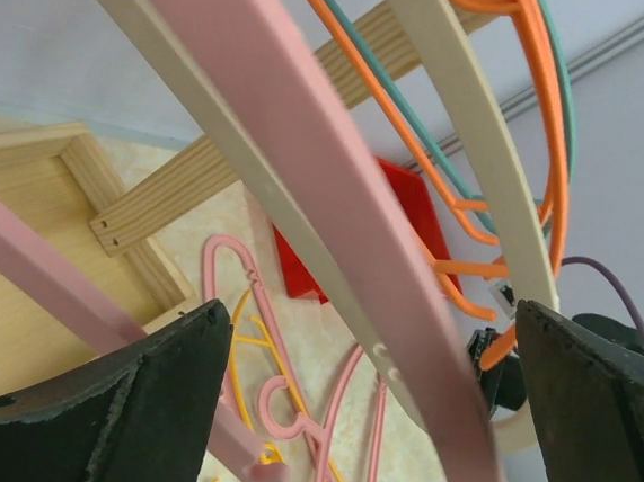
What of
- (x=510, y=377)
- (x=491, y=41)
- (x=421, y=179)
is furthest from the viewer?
(x=421, y=179)

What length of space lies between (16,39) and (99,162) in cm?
13.5

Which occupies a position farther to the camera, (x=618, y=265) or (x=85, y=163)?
(x=618, y=265)

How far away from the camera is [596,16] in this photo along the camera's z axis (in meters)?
0.754

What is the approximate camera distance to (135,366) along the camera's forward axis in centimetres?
9.6

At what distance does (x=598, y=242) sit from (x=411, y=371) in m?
0.886

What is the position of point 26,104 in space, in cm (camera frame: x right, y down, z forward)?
(-32.5, -15.2, 57.4)

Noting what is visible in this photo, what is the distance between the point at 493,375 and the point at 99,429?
1.525ft

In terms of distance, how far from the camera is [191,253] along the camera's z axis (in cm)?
64.1

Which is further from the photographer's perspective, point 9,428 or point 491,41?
point 491,41

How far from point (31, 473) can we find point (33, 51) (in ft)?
1.873

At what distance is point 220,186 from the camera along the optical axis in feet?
1.452

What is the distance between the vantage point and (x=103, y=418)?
0.274 feet

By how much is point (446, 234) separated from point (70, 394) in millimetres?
1014

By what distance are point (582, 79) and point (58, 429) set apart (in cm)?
100.5

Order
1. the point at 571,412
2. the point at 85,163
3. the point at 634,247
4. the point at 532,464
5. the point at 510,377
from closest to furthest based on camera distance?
the point at 571,412 < the point at 510,377 < the point at 85,163 < the point at 634,247 < the point at 532,464

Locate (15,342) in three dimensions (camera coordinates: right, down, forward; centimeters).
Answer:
(-27.0, 9.1, 45.7)

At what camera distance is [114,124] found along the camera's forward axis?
64.6cm

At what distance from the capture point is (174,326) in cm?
12.3

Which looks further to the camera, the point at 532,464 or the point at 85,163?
the point at 532,464

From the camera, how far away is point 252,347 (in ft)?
2.116

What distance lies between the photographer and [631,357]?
9.0 centimetres

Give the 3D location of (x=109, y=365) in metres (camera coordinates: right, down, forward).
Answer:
(-0.040, 0.024, 0.098)
